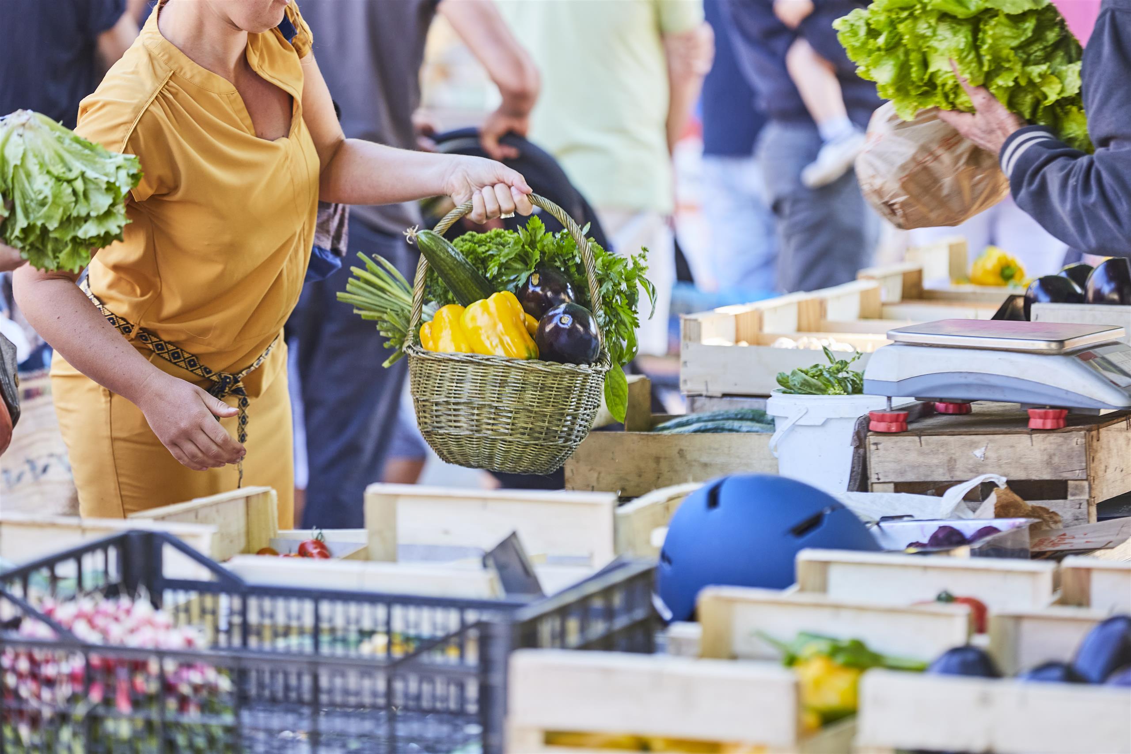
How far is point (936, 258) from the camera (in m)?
8.812
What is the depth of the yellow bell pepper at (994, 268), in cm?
825.8
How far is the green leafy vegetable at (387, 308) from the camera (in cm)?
507.0
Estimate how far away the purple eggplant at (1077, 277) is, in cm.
609.8
